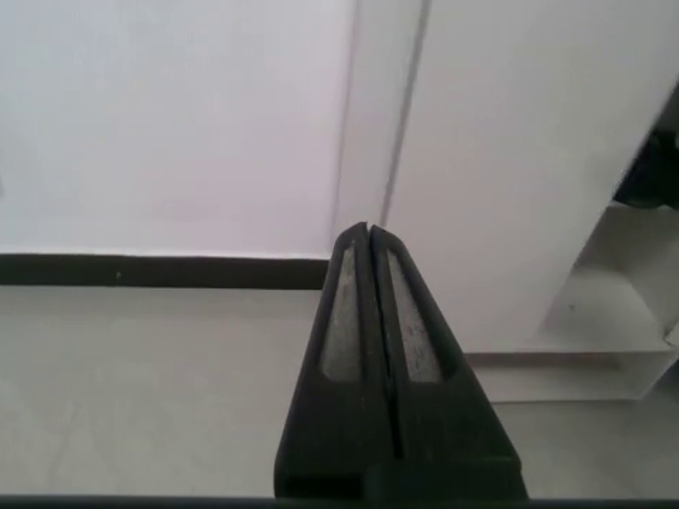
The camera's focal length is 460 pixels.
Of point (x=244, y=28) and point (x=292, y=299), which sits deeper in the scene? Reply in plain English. Point (x=292, y=299), it's more distant.
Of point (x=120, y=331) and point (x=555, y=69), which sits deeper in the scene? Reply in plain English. Point (x=120, y=331), it's more distant.
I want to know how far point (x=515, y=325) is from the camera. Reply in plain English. Looks like 0.498 m.
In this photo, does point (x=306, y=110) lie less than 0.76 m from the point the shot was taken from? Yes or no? Yes
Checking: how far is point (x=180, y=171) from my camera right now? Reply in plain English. Its depth is about 0.562 m.
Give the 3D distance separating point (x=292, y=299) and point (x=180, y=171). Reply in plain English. I'd say 0.238 m.
